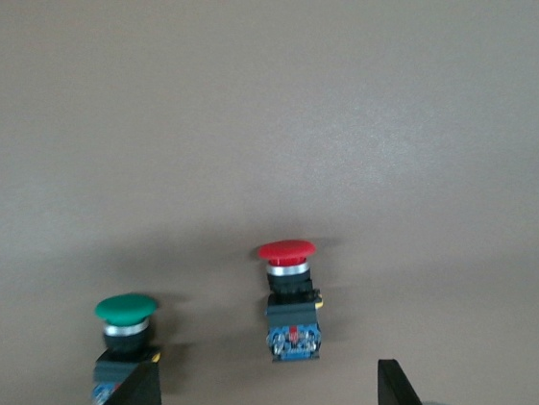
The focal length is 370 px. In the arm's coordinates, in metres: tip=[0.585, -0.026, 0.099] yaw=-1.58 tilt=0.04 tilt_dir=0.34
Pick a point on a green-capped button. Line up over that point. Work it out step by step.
Green-capped button: at (121, 310)
Where the gripper would land: (278, 310)
Error right in the picture ~ -0.105 m
Error up in the picture ~ 0.001 m
Picture right, in the arm's axes = (cos(yaw), sin(yaw)) = (cos(-1.58), sin(-1.58)) = (-0.009, -1.000)
Picture up, in the arm's axes = (-sin(yaw), cos(yaw)) = (1.000, -0.009)
Move = error right * picture right + error up * picture up = -0.105 * (-0.009, -1.000) + 0.001 * (1.000, -0.009) = (0.002, 0.105) m
Goal = tip + move = (0.585, -0.026) + (0.002, 0.105) = (0.587, 0.079) m
Length of the move = sqrt(0.002**2 + 0.105**2) = 0.105 m
Lined up before moving (within 0.02 m)? 0.105 >= 0.02, so no
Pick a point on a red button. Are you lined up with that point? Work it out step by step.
Red button: at (283, 252)
Where the gripper would land: (278, 310)
Error right in the picture ~ 0.005 m
Error up in the picture ~ 0.039 m
Picture right, in the arm's axes = (cos(yaw), sin(yaw)) = (cos(-1.58), sin(-1.58)) = (-0.009, -1.000)
Picture up, in the arm's axes = (-sin(yaw), cos(yaw)) = (1.000, -0.009)
Move = error right * picture right + error up * picture up = 0.005 * (-0.009, -1.000) + 0.039 * (1.000, -0.009) = (0.039, -0.005) m
Goal = tip + move = (0.585, -0.026) + (0.039, -0.005) = (0.624, -0.031) m
Length of the move = sqrt(0.039**2 + (-0.005)**2) = 0.039 m
Lined up (within 0.02 m)? 0.039 >= 0.02, so no
